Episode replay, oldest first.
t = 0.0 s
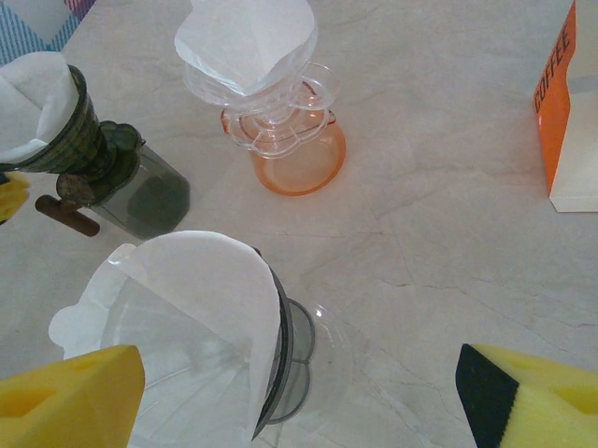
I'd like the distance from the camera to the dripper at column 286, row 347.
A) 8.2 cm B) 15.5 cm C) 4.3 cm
B

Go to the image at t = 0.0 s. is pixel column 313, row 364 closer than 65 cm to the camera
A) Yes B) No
A

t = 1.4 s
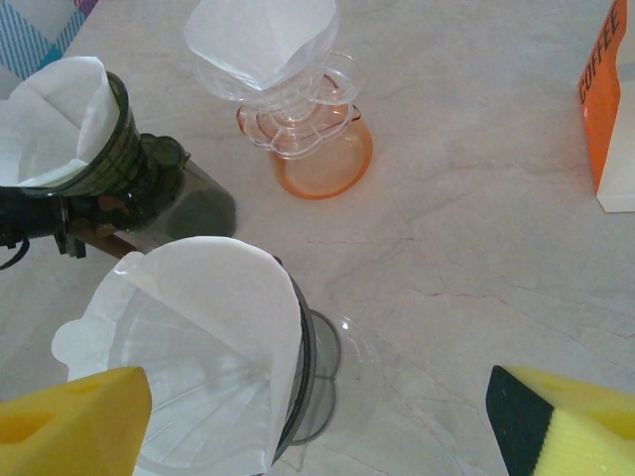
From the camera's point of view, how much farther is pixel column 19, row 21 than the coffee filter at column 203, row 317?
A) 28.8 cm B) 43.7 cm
B

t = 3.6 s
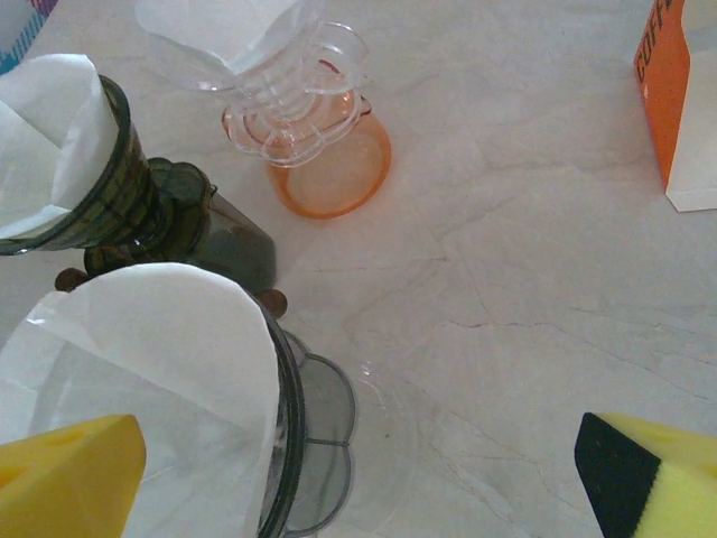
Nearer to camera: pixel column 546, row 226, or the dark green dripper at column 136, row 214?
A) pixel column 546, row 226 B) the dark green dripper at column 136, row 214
B

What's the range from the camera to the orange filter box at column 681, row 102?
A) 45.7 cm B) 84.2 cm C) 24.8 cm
C

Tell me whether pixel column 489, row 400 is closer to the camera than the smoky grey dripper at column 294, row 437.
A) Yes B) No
B

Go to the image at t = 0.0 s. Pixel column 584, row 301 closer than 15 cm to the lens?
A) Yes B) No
B

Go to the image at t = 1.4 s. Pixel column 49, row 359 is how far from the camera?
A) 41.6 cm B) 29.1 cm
A

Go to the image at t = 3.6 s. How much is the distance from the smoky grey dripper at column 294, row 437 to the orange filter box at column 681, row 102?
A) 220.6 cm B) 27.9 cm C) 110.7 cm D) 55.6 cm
B

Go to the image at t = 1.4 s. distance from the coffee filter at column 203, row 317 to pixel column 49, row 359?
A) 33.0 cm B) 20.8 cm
A

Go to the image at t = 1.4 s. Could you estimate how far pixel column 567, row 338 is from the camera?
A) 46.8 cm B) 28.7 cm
B

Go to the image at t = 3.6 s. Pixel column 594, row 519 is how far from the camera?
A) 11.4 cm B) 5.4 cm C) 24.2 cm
C

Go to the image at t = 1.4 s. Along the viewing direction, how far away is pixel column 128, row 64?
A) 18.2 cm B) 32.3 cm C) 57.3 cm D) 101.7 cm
C

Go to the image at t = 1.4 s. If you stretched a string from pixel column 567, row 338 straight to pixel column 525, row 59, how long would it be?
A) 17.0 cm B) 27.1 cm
B

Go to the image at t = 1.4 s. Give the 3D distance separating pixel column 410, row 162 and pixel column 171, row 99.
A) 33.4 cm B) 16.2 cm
A

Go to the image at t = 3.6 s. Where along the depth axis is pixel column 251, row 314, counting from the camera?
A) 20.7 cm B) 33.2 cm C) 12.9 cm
C

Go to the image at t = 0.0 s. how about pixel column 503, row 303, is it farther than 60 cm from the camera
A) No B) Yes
A

